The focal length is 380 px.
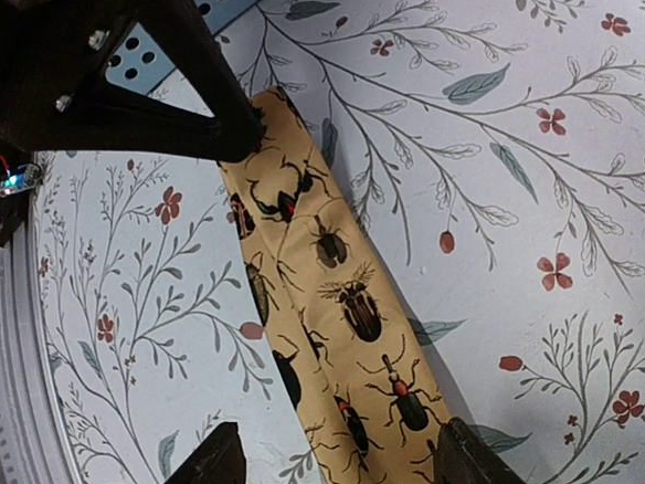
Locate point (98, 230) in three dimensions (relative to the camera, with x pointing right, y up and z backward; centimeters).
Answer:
(-13.6, 0.7, -20.2)

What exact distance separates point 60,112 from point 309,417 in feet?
0.423

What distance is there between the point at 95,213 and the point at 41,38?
0.162 meters

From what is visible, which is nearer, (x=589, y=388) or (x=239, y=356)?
(x=589, y=388)

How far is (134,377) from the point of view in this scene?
0.544 ft

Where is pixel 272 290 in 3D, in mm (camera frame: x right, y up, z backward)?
(-19, -18, -144)

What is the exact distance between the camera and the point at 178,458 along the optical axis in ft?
0.481

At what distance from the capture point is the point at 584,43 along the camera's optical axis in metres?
0.130

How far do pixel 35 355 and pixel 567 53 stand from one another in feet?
1.178

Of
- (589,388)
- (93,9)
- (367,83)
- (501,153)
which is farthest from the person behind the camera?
(367,83)

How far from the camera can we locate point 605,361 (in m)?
0.101

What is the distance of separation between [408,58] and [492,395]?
5.80 inches

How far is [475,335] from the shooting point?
4.75 inches

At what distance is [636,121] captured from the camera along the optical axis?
11.5cm

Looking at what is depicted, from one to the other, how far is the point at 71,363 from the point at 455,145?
0.238m

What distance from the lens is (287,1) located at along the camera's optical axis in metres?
0.199

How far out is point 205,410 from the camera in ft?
0.486

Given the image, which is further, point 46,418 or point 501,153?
point 46,418

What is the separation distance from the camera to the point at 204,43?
9.3cm

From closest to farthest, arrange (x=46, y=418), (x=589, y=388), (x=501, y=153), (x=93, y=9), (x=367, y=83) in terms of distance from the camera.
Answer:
(x=93, y=9) → (x=589, y=388) → (x=501, y=153) → (x=367, y=83) → (x=46, y=418)

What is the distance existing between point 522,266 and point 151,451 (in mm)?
184

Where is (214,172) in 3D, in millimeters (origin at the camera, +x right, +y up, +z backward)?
(-53, 34, -179)

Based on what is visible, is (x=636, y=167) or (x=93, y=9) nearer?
(x=93, y=9)
